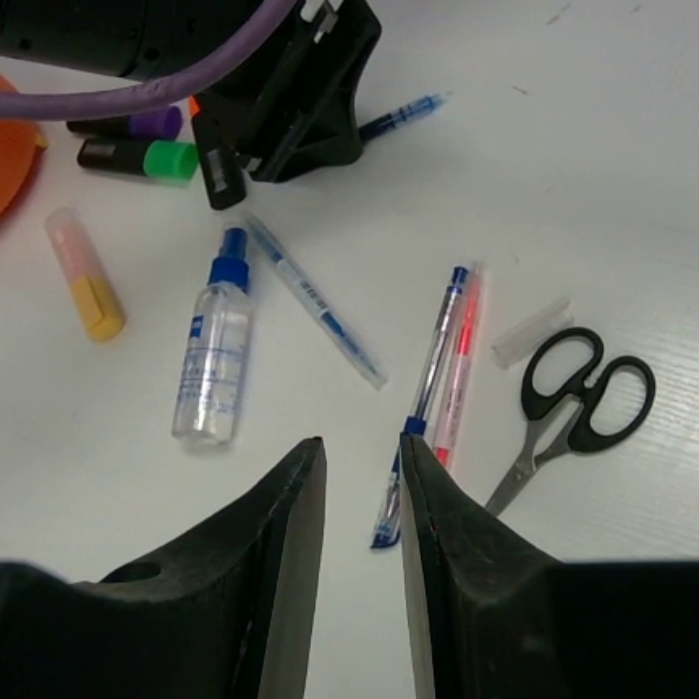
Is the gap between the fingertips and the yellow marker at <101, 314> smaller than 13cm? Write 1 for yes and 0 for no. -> 0
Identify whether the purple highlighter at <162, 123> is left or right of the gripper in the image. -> left
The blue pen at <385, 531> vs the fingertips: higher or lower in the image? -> lower
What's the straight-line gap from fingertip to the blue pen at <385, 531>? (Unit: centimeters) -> 17.1cm
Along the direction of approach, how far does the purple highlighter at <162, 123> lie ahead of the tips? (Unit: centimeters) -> 32.8cm
